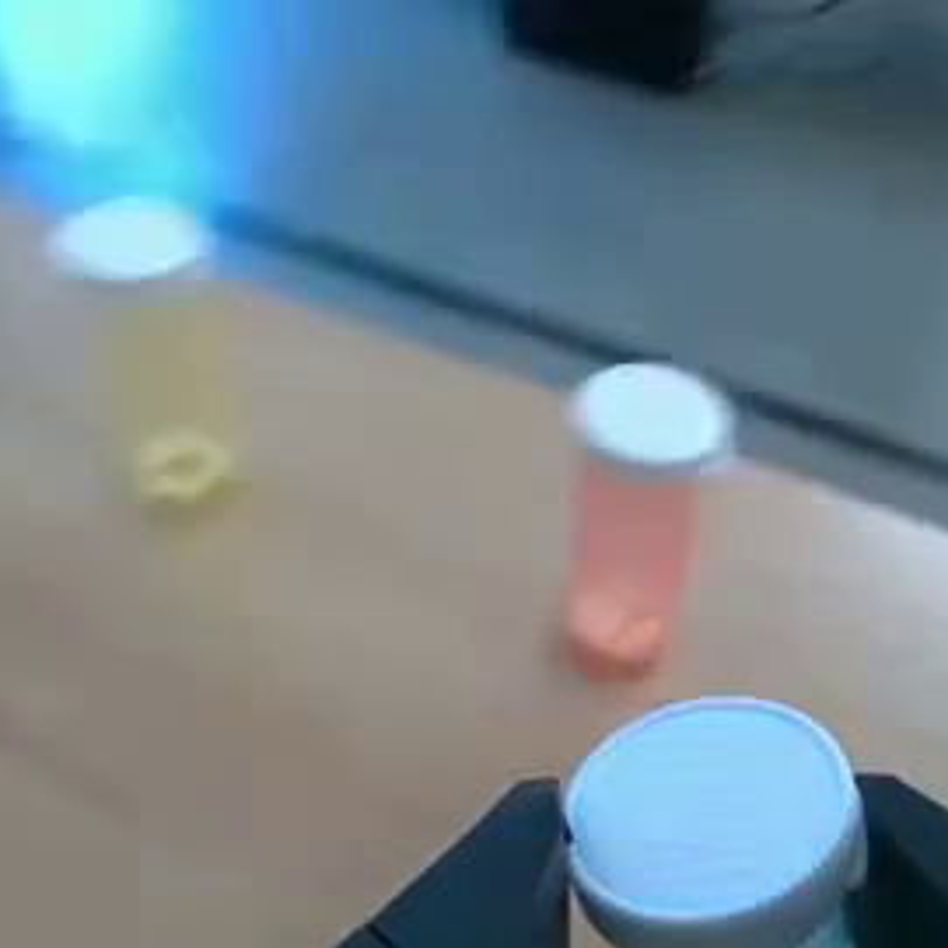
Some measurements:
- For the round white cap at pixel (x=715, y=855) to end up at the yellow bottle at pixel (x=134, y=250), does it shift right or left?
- Left.
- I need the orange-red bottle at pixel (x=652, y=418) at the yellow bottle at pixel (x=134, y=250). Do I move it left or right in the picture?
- Left.
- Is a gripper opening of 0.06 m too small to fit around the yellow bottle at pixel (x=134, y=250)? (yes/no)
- No.
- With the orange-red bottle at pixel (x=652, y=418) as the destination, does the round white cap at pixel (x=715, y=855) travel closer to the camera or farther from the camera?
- Farther.
